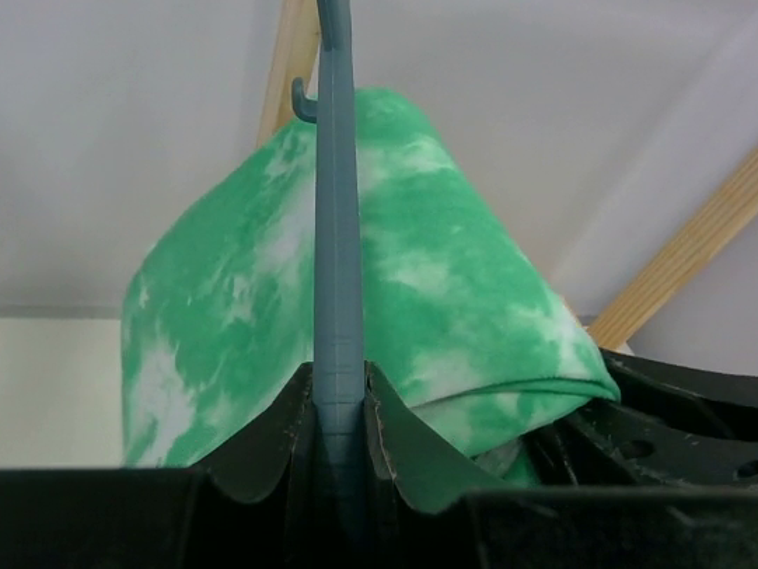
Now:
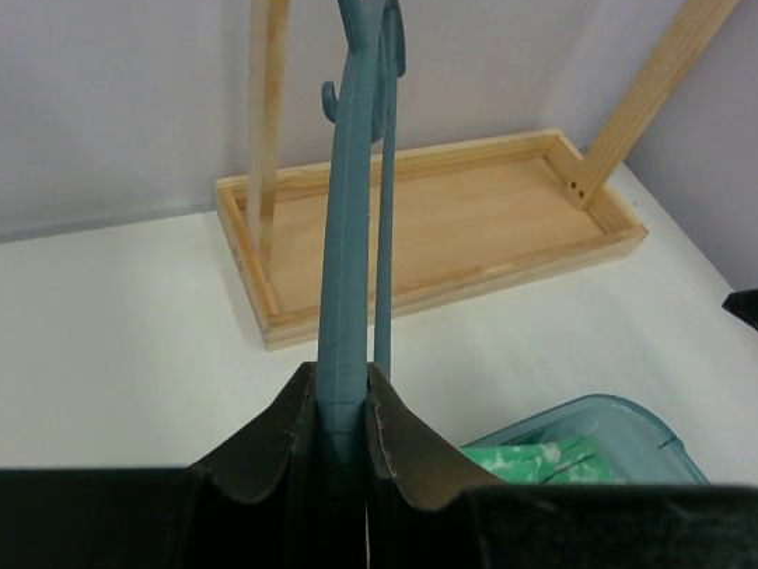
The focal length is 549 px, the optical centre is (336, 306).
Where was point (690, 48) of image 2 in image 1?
[702, 250]
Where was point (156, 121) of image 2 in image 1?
[154, 223]
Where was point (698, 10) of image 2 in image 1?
[713, 217]
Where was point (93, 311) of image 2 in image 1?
[39, 407]
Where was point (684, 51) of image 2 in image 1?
[697, 251]
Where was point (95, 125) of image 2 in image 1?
[91, 217]
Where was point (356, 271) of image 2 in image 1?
moved
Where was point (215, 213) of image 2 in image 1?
hidden
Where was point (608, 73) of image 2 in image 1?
[620, 251]
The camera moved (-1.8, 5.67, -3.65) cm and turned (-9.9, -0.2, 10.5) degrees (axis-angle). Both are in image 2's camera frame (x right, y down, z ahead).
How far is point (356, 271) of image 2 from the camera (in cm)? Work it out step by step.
In image 1: it moved, so can't triangulate
Estimated depth ≈ 12.7 cm
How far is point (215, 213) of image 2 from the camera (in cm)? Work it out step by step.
In image 1: hidden, so can't triangulate
Estimated depth ≈ 74.5 cm
